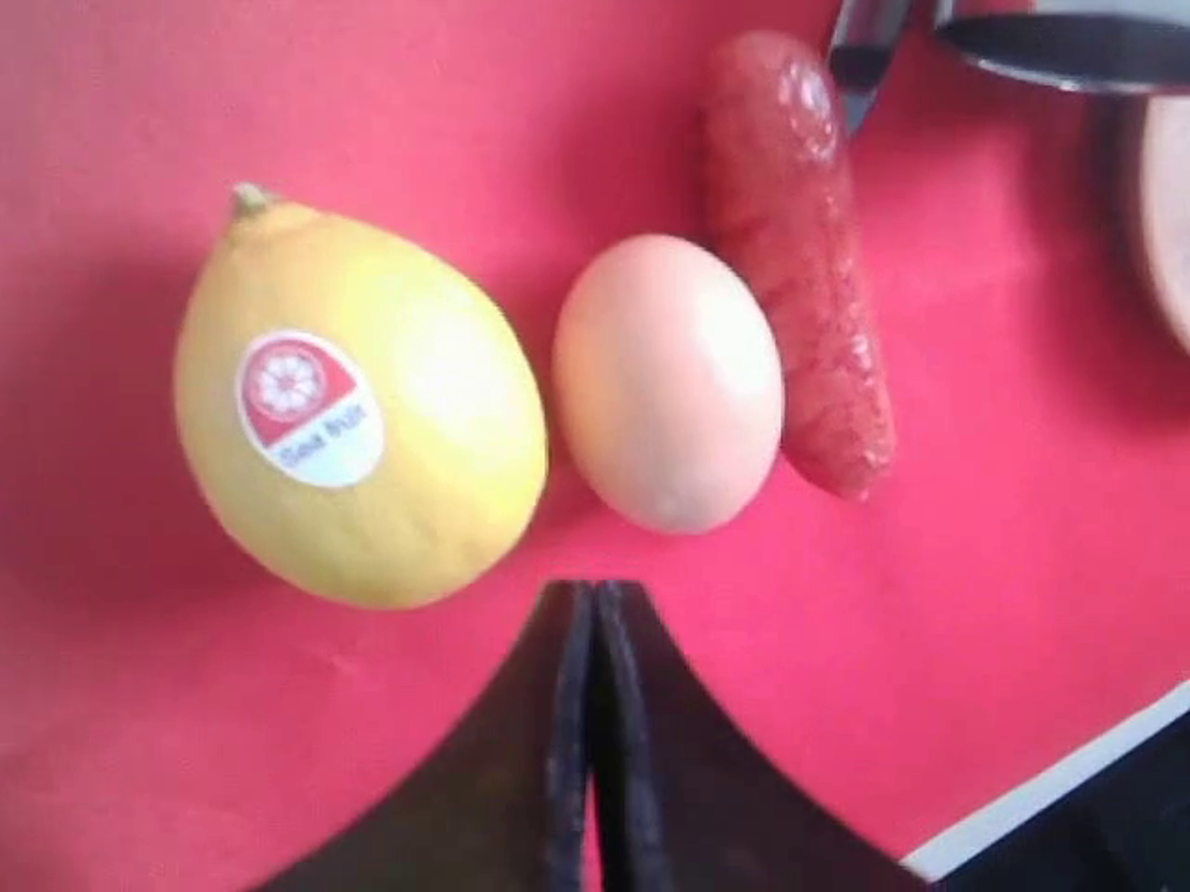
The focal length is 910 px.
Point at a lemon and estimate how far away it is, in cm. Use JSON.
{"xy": [354, 409], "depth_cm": 12.4}
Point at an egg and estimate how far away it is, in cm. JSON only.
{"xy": [666, 380], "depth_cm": 15.4}
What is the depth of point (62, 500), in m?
0.160
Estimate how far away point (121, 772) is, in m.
0.176
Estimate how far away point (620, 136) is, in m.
0.178
